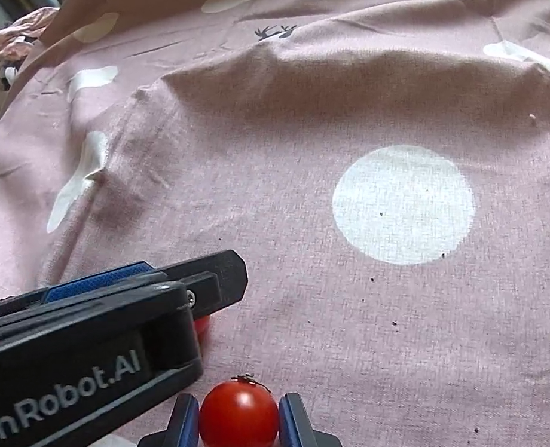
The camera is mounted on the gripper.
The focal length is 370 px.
**So how far away from us is the spot at pixel (180, 423) in this picture? (in cm) Round it. Digits only.**
9

**Tell me the distance between the camera and the spot at pixel (262, 149). (in cm) Round it. Digits only.**
21

**What distance separates the spot at pixel (317, 117) from the camera? (in cm) Round it. Digits only.**
20

**Which is closer to the camera if you compare the spot at pixel (179, 28) and the spot at pixel (138, 3)?**
spot at pixel (179, 28)

**Estimate the camera's range to the spot at pixel (237, 237). (in cm) Round it. Digits only.**
17

**What's the distance to the spot at pixel (280, 45) from the camera position? (in cm) Round it. Digits only.**
22

